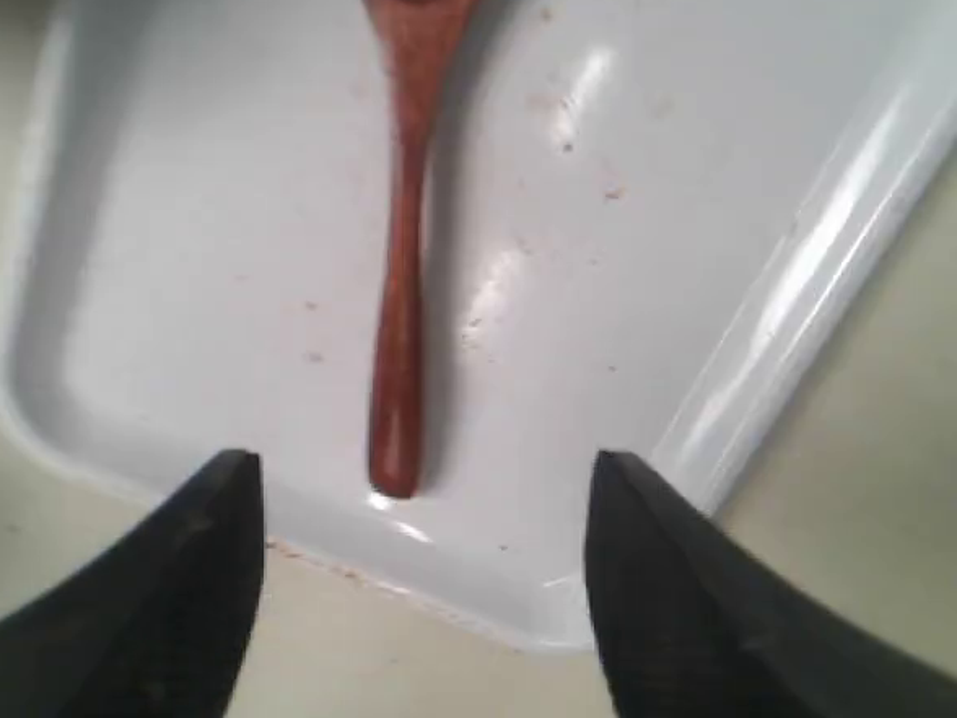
do the fingertips overshoot the white tray near (x=694, y=131) when the gripper goes 40 mm forward? Answer yes or no.
Answer: no
are my fingertips right of the white tray near (x=694, y=131)? Answer yes or no.
Answer: no
Should the gripper go up or down in the frame to retreat from the white tray near (x=694, y=131)?
Answer: down
